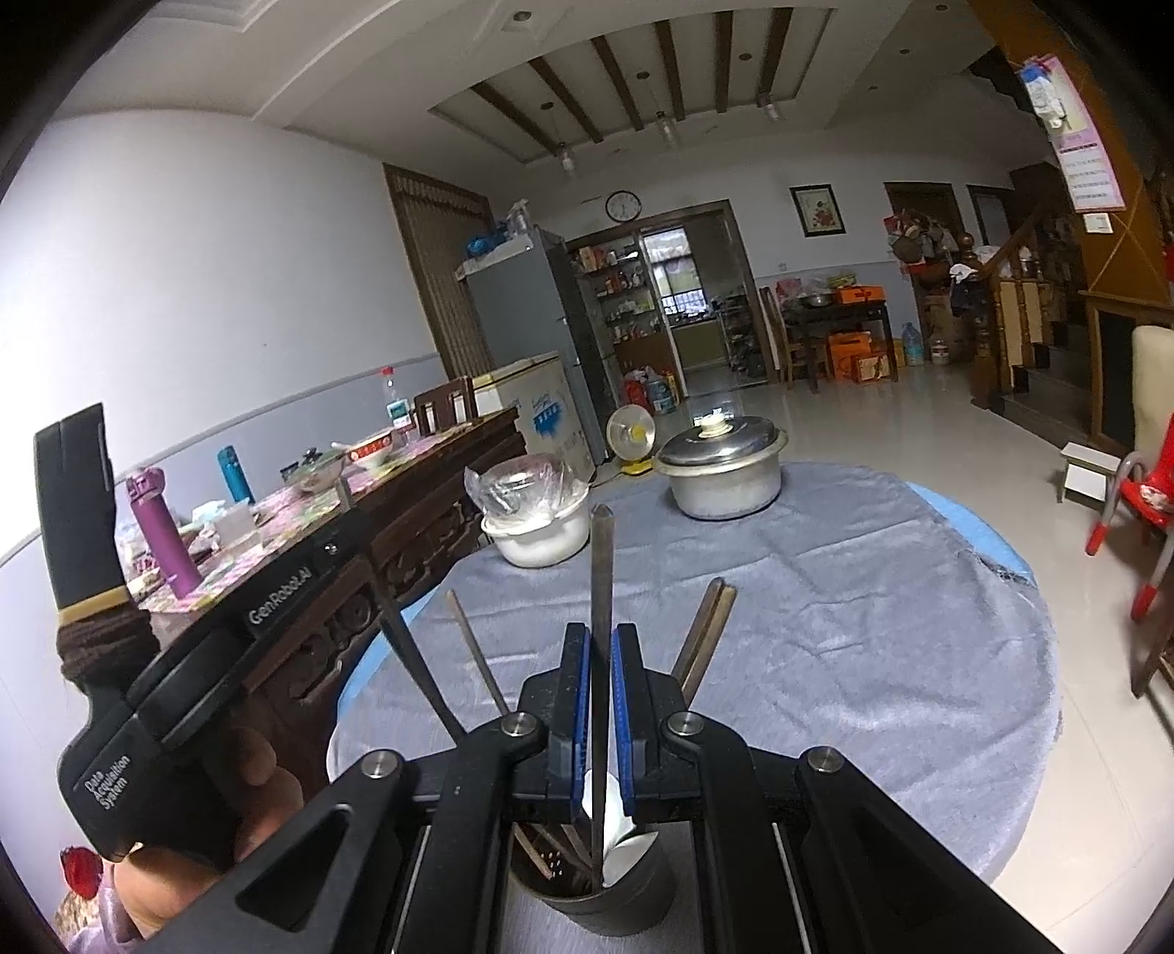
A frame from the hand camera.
How much is the width of the pot? Answer in a sentence.
The pot is roughly 206 mm across.
Give me the depth of the pot. Answer in a sentence.
The distance from the camera to the pot is 617 mm.
What's the distance from my viewpoint to the grey tabletop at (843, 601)? Answer in a sentence.
The image puts the grey tabletop at a depth of 423 mm.
